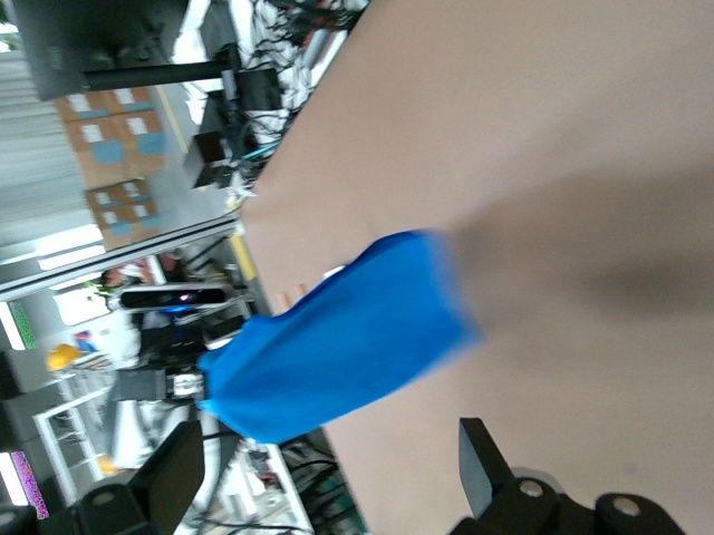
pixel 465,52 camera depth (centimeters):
46.9
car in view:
no
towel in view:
yes
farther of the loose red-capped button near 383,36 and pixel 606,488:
no loose red-capped button visible
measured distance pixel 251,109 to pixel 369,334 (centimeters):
73.2
